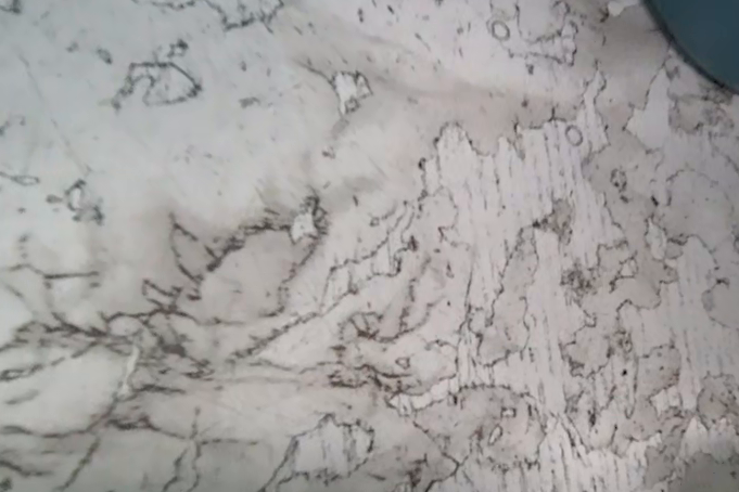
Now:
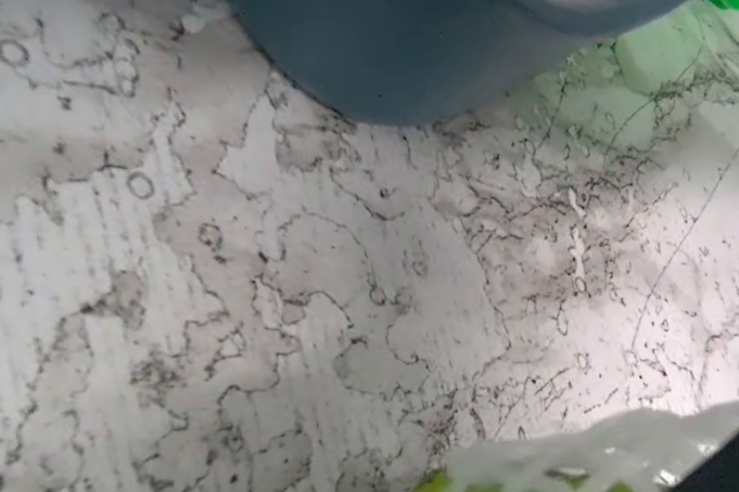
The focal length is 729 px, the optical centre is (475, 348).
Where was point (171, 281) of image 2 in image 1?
[590, 211]
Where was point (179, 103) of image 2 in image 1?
[602, 72]
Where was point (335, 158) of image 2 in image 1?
[714, 124]
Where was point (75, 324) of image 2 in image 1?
[528, 234]
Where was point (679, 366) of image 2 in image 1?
out of view
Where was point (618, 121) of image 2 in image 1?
out of view
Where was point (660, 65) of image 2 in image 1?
out of view
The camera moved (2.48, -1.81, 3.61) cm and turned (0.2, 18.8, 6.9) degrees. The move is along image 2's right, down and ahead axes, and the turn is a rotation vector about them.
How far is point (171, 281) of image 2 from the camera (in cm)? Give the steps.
In image 1: (590, 211)
Lens distortion: small, but non-square pixels can throw off triangulation
Estimated depth ≈ 14.3 cm
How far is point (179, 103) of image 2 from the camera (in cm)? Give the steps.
In image 1: (602, 72)
Lens distortion: small, but non-square pixels can throw off triangulation
Estimated depth ≈ 15.5 cm
